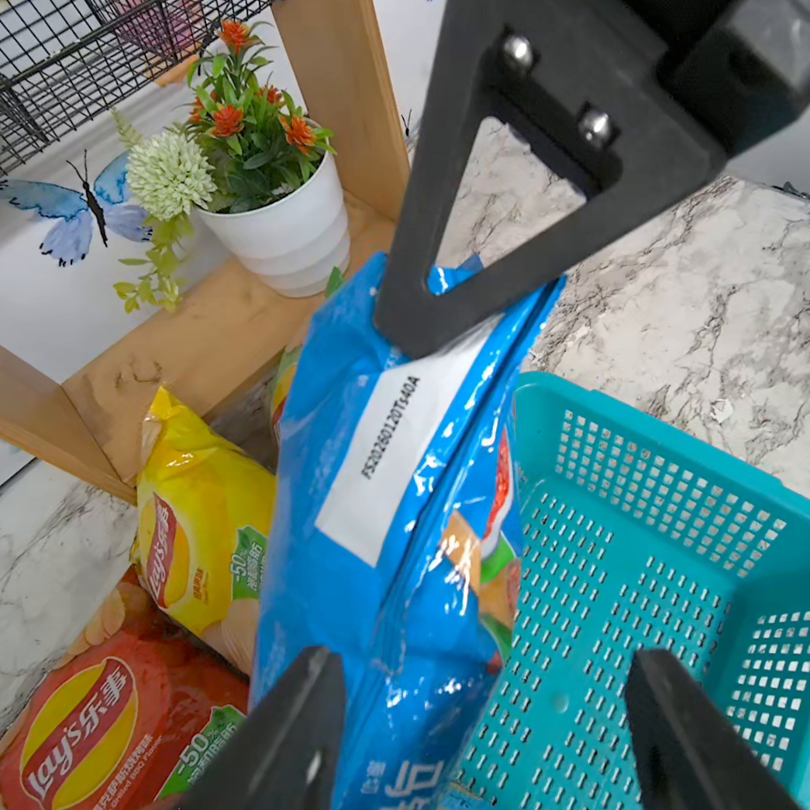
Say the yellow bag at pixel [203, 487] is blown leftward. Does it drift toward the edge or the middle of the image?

the edge

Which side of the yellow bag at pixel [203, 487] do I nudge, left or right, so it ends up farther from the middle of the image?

right

